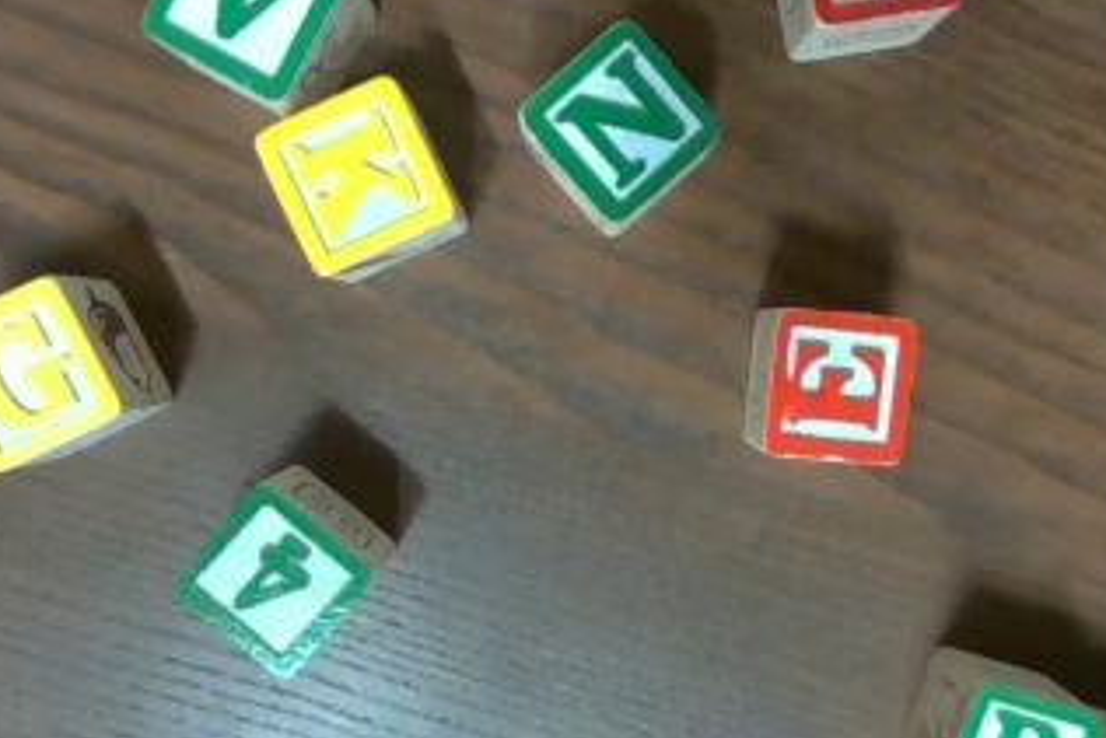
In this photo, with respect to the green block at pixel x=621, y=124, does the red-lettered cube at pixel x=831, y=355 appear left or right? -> right
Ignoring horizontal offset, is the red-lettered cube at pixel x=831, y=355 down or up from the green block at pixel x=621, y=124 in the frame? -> down
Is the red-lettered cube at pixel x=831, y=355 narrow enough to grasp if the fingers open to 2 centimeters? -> no
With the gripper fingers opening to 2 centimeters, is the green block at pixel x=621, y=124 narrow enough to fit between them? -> no
